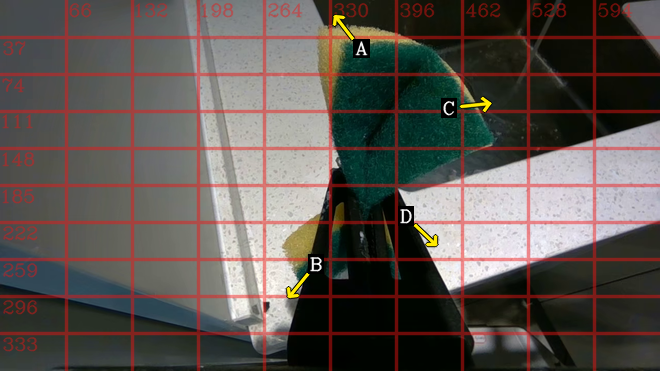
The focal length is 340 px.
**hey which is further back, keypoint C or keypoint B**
Keypoint C is farther.

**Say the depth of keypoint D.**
Depth: 12.2 in.

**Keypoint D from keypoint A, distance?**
Just about 18.5 in.

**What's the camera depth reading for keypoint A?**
Somewhere near 23.5 in.

